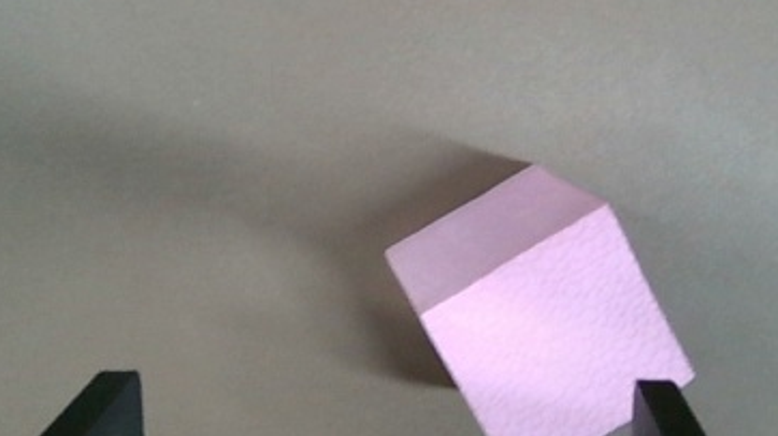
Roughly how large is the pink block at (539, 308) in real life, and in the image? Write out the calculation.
Actual size ≈ 8.1 cm
Edges: (475, 198), (611, 430)
Size in pixels = √((611 - 475)² + (430 - 198)²) = 269 px
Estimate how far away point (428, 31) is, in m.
0.274
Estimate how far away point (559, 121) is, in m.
0.286
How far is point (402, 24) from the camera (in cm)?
27.2
